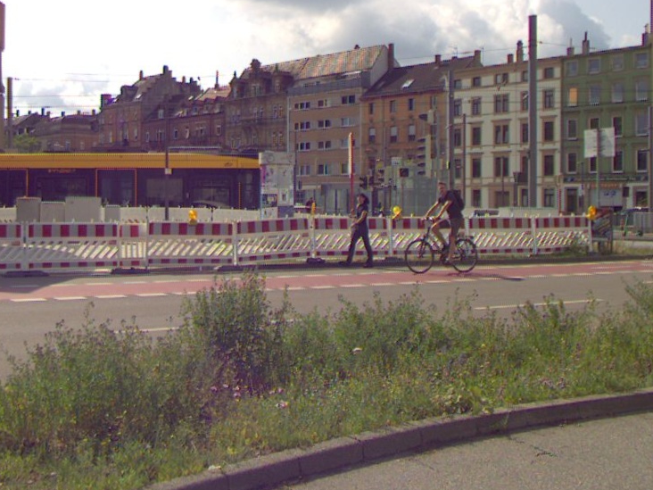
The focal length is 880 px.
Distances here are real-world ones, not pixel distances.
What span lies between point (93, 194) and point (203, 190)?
7054 mm

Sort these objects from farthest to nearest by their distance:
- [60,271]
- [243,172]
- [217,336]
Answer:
[243,172], [60,271], [217,336]

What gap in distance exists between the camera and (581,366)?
278 inches

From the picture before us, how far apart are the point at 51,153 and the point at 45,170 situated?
259cm

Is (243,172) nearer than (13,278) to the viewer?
No

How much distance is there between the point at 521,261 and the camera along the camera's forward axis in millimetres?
20528

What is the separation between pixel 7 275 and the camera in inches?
573

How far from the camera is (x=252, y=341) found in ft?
22.9

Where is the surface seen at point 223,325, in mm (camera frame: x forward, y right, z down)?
(6888, -820, 605)

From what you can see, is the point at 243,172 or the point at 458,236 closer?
the point at 458,236

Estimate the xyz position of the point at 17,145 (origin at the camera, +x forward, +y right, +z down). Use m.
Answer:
(32.05, -11.81, -3.66)

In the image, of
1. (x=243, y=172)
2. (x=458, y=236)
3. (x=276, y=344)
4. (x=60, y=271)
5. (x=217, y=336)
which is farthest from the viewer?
(x=243, y=172)

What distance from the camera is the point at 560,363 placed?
694cm

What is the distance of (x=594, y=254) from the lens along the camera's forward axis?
75.6 ft

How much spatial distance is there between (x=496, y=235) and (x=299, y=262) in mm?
8230

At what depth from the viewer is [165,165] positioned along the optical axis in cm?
2803

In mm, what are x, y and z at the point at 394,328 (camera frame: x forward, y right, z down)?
(7860, 543, 677)

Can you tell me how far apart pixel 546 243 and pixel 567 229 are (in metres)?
0.84

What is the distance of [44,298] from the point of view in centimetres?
1163

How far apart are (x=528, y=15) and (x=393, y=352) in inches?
942

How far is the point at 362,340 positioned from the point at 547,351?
1368 millimetres

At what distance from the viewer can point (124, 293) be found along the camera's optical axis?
12614 mm

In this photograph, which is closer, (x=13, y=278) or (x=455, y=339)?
(x=455, y=339)
